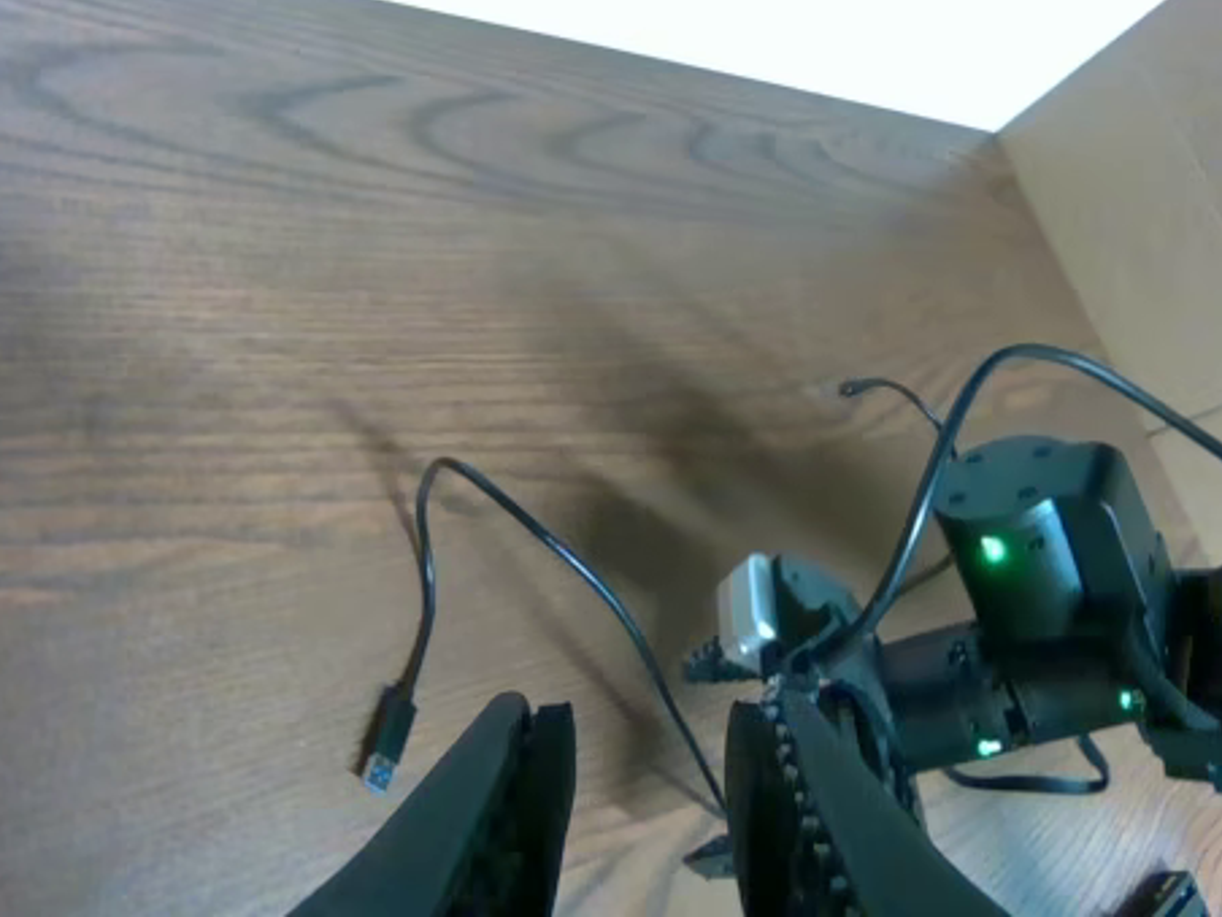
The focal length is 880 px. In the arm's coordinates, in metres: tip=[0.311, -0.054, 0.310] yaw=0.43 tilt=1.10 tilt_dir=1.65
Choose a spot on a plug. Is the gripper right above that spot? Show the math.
Plug: at (390, 726)
Going straight down, the gripper lands at: (163, 886)
Offset right in the picture ~ 0.073 m
Offset up in the picture ~ 0.066 m
Picture right, in the arm's axes = (cos(yaw), sin(yaw)) = (cos(0.43), sin(0.43)) = (0.909, 0.417)
Picture up, in the arm's axes = (-sin(yaw), cos(yaw)) = (-0.417, 0.909)
Move = offset right * picture right + offset up * picture up = 0.073 * (0.909, 0.417) + 0.066 * (-0.417, 0.909) = (0.039, 0.090) m
Goal = tip + move = (0.311, -0.054) + (0.039, 0.090) = (0.350, 0.036) m
Length of the move = sqrt(0.039**2 + 0.090**2) = 0.098 m
Lined up (within 0.02 m)? 0.098 >= 0.02, so no
